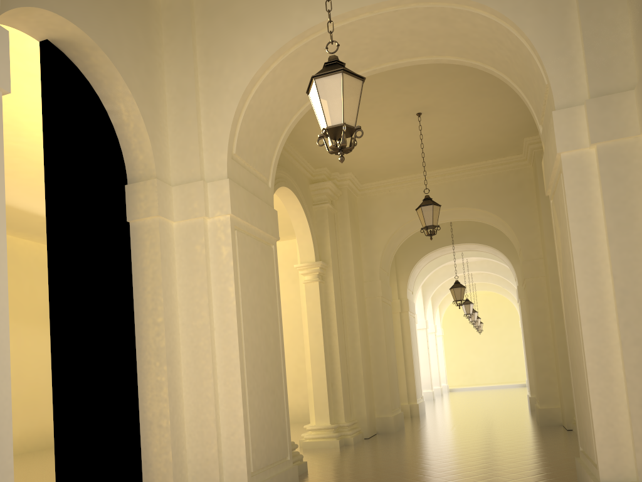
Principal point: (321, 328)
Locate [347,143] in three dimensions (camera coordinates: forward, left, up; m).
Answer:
(11.97, -0.58, 4.03)

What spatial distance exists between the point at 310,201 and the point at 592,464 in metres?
9.35

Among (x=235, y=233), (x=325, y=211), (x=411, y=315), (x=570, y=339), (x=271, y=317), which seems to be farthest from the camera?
(x=411, y=315)

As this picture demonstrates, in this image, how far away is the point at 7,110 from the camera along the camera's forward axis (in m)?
9.68

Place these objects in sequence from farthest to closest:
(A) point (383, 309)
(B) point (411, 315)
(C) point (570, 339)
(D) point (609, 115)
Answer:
(B) point (411, 315) > (A) point (383, 309) > (C) point (570, 339) > (D) point (609, 115)

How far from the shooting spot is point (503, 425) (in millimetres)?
13958

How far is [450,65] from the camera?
919cm

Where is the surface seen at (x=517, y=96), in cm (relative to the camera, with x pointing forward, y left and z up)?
(1045, -374, 442)

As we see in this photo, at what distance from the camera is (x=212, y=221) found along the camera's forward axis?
6520 mm

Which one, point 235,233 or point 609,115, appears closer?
point 609,115

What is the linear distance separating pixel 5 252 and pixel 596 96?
5.19 m

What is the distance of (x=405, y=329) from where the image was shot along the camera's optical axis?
18780 millimetres

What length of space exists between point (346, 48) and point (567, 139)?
3.03 metres

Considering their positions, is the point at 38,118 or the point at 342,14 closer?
the point at 342,14

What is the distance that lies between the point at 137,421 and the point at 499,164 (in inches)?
439

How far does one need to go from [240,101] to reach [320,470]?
19.6ft

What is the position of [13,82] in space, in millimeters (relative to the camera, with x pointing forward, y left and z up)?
(8850, 4957, 3964)

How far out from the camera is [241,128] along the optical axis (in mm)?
6726

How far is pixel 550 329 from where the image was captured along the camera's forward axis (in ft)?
43.2

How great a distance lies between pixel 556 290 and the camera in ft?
40.2

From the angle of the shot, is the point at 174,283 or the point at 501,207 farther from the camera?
the point at 501,207

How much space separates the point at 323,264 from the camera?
42.1 ft

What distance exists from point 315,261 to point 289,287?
7464 mm
